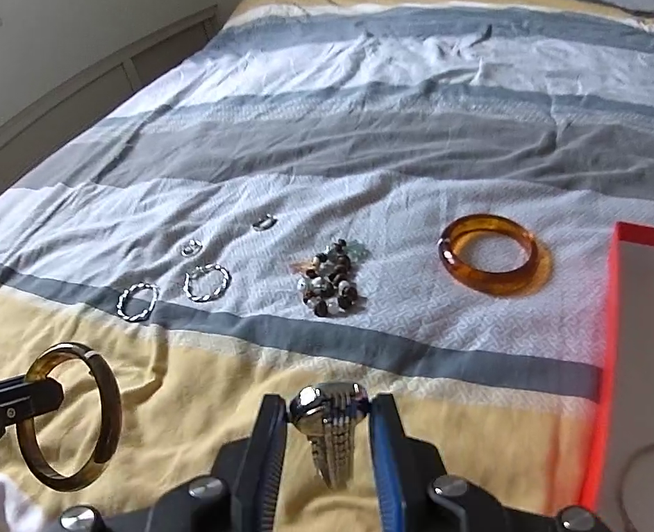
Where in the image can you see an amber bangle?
(495,258)

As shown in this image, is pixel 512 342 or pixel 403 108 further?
pixel 403 108

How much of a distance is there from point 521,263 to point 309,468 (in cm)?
20.3

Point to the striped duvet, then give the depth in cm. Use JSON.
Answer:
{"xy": [405, 140], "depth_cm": 44.5}

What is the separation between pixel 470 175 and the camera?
376mm

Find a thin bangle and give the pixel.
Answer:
(648,474)

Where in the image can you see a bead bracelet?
(332,289)

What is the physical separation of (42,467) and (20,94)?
1511mm

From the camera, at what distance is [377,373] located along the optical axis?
0.247 m

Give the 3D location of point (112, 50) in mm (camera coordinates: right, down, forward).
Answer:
(-877, -904, 1440)

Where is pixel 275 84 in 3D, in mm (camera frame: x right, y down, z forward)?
(-92, -325, 712)

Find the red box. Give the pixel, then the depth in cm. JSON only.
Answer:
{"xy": [612, 372], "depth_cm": 17.2}

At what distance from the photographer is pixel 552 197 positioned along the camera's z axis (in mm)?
329

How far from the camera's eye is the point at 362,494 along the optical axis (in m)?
0.193

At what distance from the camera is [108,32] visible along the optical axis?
139.8 cm

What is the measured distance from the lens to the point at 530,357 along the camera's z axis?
0.229 meters

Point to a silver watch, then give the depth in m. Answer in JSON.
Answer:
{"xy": [332, 432], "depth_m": 0.114}

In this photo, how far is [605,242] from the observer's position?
0.916 ft

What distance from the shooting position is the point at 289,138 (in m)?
0.511

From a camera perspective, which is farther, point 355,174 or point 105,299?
point 355,174

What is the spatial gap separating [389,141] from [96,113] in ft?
4.847

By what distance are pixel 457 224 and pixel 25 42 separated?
159.1 cm
